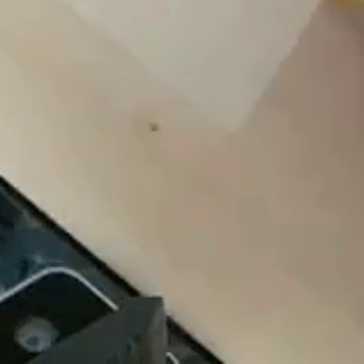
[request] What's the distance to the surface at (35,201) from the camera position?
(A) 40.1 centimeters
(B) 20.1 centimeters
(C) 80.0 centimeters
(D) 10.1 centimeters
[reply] (B)
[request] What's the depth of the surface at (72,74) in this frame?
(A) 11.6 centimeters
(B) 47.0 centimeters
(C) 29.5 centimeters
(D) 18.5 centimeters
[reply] (D)
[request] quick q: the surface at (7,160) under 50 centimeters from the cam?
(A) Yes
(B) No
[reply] (A)
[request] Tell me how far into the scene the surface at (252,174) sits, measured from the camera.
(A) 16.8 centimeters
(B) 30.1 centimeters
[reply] (A)
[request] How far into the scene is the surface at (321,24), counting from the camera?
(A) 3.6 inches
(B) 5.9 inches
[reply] (B)
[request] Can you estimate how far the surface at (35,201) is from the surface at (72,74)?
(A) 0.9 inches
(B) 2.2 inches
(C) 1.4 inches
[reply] (C)
